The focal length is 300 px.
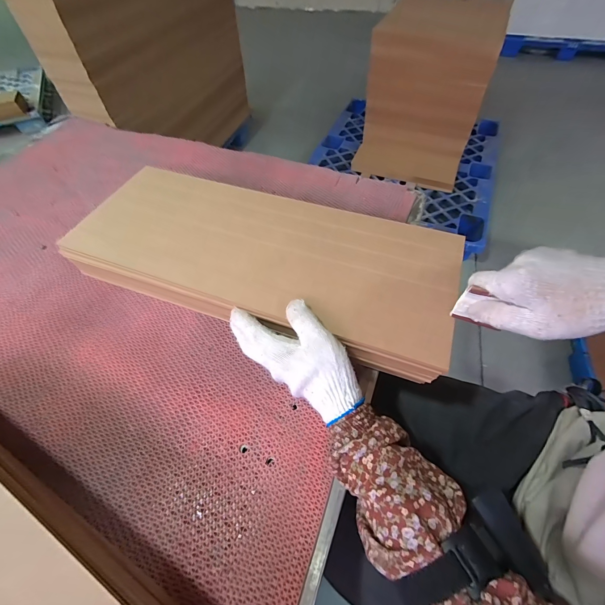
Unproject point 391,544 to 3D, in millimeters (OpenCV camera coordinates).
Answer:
(72, 197, 244)

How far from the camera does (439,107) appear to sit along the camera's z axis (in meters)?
1.34

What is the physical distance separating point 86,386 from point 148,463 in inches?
5.43

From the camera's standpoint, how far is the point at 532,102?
1751 mm

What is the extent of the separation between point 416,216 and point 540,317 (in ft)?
1.07

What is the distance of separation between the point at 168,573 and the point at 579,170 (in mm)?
2339

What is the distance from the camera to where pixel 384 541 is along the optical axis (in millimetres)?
249

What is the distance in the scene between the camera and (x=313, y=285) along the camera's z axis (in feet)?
1.22

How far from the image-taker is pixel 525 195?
1.58 m

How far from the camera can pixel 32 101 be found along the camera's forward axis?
76.53 inches

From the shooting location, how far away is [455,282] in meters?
0.36

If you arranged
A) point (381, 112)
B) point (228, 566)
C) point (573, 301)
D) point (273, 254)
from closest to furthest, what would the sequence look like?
1. point (573, 301)
2. point (228, 566)
3. point (273, 254)
4. point (381, 112)

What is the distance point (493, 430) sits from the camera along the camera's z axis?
399mm

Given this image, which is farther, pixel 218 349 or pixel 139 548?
pixel 218 349

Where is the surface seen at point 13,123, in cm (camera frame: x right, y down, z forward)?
(-179.6, -111.2, 185.8)

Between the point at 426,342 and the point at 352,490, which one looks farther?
the point at 426,342

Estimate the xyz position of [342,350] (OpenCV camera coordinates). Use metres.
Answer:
(0.042, 0.050, 0.317)

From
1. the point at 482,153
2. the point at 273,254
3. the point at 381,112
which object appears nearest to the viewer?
the point at 273,254

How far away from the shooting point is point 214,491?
1.040 ft

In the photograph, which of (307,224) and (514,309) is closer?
(514,309)

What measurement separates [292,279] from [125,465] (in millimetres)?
282

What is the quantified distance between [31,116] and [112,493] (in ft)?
8.33

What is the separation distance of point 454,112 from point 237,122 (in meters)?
1.22
